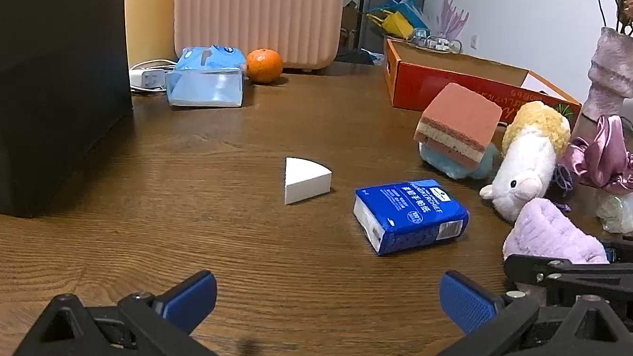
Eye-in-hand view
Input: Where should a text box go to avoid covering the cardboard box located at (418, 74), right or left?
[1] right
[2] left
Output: [2] left
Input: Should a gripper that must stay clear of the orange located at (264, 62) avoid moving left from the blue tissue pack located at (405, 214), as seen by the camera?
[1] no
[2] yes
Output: [2] yes
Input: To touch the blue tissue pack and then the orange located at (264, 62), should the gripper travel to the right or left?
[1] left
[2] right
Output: [1] left
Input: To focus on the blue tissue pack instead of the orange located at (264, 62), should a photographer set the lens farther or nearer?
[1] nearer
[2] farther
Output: [1] nearer
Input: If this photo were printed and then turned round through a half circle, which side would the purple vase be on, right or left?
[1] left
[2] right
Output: [1] left
